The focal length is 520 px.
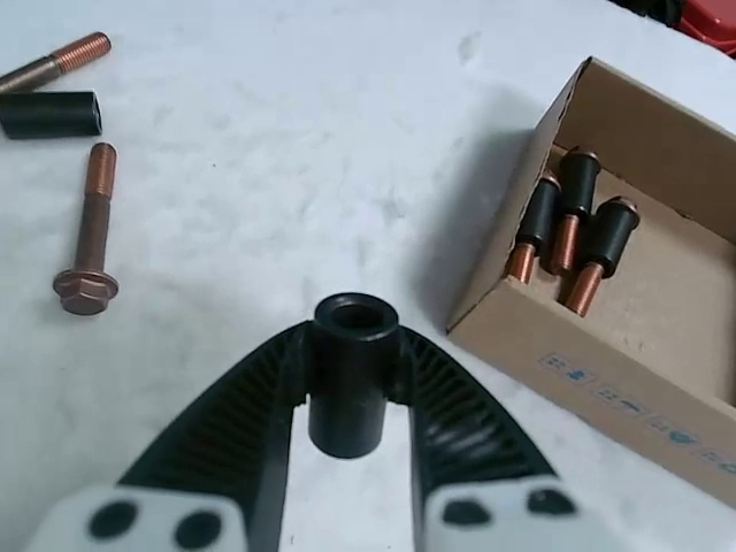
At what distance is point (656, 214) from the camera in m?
0.269

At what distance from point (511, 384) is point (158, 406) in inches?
5.33

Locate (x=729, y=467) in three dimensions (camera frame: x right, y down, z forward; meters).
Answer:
(0.127, 0.069, 0.180)

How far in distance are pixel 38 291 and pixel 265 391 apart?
0.140 m

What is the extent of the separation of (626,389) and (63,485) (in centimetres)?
18.8

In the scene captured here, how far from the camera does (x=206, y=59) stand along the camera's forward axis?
0.906 ft

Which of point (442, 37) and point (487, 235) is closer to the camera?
point (487, 235)

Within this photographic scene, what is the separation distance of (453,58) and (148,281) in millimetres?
221

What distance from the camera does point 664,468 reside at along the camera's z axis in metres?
0.205

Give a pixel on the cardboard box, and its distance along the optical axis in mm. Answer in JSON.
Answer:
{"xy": [598, 385], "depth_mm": 186}

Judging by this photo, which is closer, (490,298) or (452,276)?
(490,298)

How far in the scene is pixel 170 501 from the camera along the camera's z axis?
78 mm

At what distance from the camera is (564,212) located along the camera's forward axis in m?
0.241

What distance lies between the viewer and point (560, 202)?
24.2cm

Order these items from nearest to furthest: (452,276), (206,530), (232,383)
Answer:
1. (206,530)
2. (232,383)
3. (452,276)

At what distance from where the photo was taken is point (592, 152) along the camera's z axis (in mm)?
258

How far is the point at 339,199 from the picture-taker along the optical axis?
0.247 metres

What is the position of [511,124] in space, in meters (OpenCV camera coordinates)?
(0.085, -0.082, 0.298)
